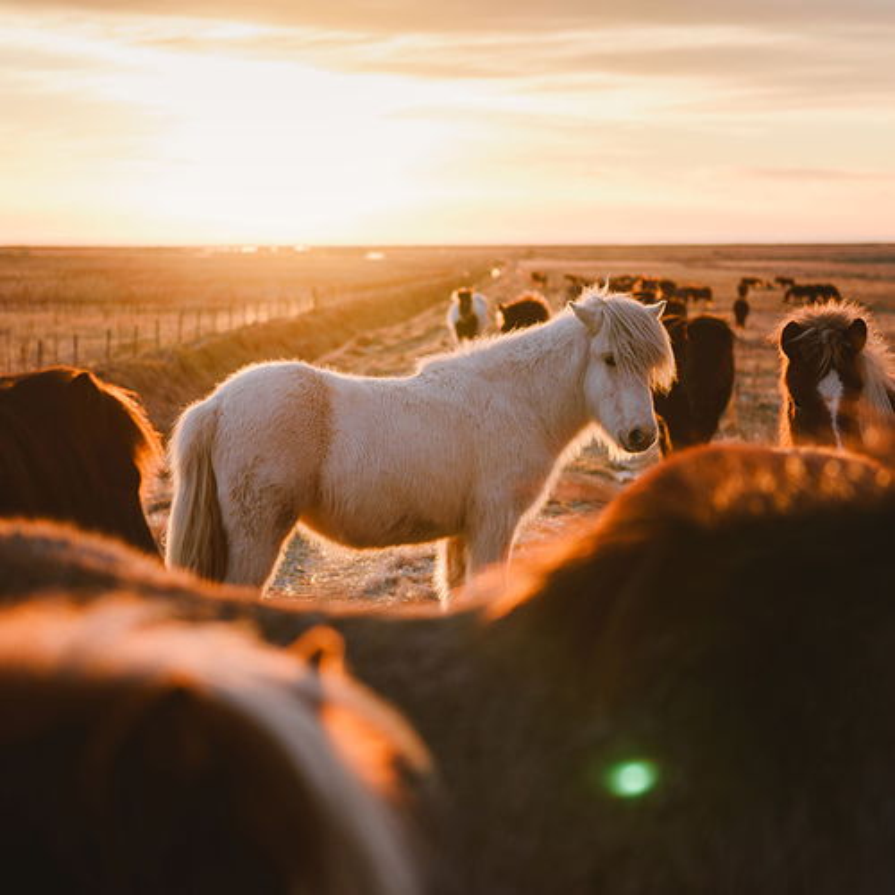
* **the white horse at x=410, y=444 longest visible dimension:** 1.80 metres
